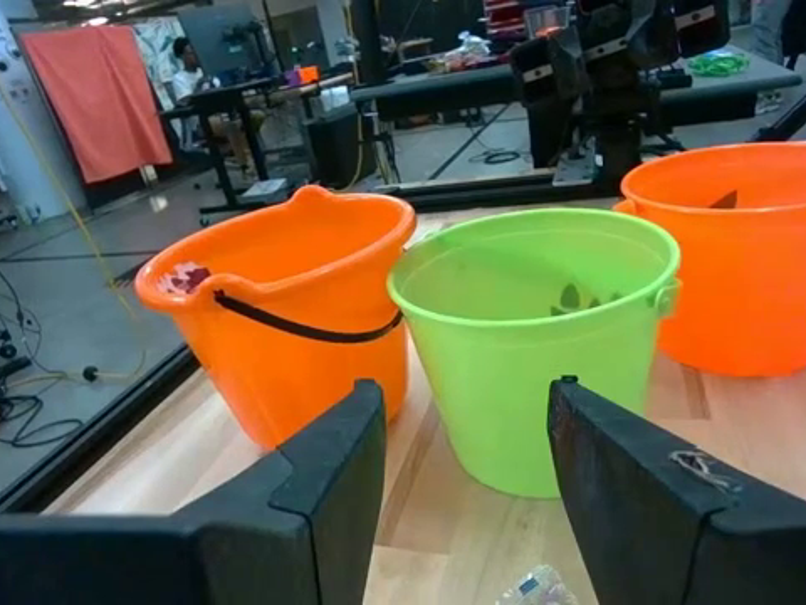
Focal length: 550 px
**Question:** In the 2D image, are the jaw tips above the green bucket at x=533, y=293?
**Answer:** no

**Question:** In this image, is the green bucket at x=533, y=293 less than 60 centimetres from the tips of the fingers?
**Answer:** yes

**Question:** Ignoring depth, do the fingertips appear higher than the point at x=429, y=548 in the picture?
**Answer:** yes

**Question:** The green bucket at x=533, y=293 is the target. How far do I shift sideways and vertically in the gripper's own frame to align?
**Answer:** right: 6.5 centimetres and down: 6.0 centimetres

